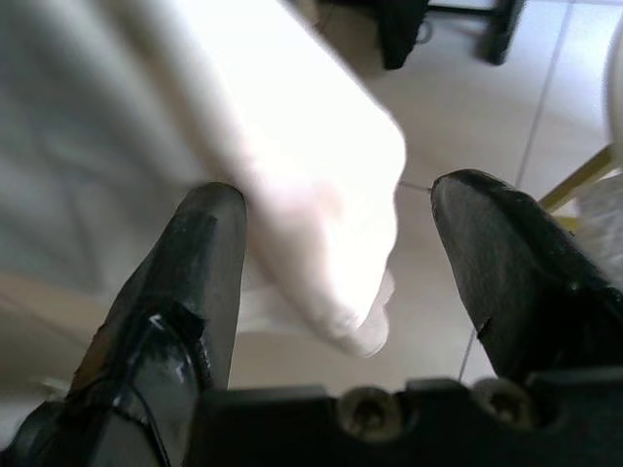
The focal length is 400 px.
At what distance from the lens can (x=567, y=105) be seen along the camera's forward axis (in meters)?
0.787

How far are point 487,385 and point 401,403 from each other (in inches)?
0.64

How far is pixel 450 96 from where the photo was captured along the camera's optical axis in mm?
860

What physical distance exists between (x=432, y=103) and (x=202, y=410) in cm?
89.9

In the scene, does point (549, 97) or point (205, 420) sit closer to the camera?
point (205, 420)

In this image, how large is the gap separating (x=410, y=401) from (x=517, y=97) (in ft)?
2.977

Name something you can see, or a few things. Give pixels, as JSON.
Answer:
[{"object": "white cloth", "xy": [291, 146]}]

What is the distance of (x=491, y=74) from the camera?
858 millimetres

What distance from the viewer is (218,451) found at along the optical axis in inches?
2.62

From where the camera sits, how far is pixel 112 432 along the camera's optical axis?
0.076 metres

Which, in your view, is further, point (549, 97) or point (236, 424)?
point (549, 97)

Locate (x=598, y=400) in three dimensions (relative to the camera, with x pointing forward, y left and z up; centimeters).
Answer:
(6.8, -4.9, -3.0)

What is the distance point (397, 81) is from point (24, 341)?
1.007m

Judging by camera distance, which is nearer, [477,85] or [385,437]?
[385,437]

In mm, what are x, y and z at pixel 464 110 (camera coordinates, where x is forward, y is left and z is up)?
(838, -319, 256)

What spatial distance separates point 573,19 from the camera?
86.6 centimetres

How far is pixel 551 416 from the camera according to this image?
68mm

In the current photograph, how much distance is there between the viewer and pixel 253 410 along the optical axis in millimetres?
70
